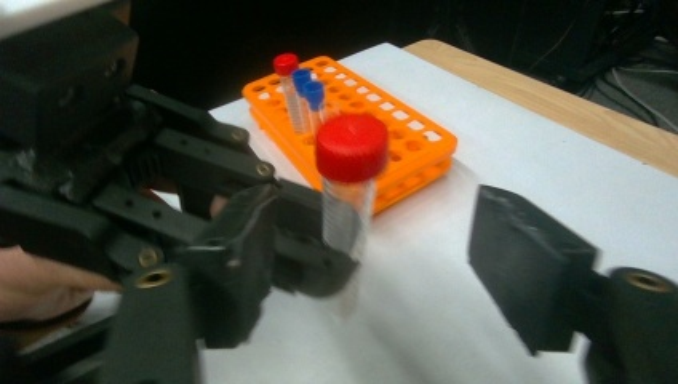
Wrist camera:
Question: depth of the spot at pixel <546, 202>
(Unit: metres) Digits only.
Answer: 0.306

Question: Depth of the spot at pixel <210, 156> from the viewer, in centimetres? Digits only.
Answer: 14.4

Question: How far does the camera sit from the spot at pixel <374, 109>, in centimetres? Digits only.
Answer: 35.7

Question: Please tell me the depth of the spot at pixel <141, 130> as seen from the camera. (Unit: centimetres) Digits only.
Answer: 14.0

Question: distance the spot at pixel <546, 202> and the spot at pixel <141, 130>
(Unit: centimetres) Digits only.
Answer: 31.4

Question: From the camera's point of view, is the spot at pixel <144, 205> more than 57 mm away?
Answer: Yep.

